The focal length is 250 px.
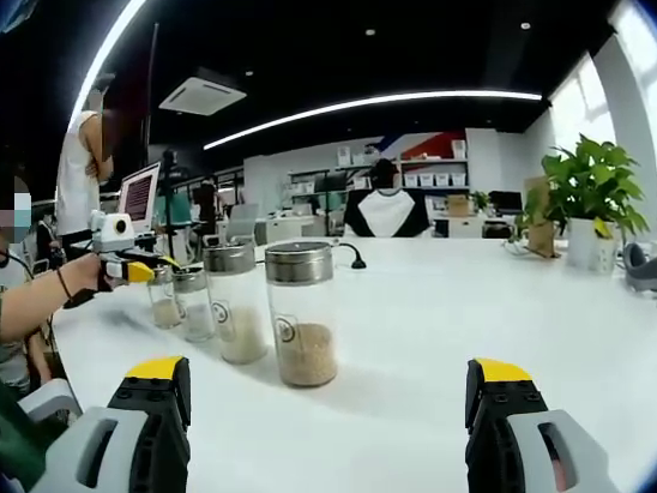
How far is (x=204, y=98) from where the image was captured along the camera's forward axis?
2.622m

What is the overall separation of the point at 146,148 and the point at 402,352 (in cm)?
110.8

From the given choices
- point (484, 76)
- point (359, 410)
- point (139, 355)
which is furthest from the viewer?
point (484, 76)

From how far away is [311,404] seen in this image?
6.97 inches

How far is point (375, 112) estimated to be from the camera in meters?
4.606

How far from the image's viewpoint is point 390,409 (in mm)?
164

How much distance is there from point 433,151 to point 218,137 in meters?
4.321

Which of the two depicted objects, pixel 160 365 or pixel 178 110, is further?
pixel 178 110

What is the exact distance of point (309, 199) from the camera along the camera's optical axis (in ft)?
18.536

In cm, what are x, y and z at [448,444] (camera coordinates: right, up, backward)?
(8.1, -13.3, -11.6)

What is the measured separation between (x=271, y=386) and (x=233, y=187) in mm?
6212

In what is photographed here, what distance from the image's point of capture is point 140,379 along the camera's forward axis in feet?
0.214

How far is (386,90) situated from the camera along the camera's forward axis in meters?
3.429

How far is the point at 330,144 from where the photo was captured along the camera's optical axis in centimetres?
539.7

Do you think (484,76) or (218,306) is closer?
(218,306)

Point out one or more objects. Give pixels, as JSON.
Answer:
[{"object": "plant", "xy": [596, 194]}]

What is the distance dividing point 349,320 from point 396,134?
5.392m

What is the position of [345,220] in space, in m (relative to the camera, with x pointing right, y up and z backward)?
(0.101, 0.154, -1.463)
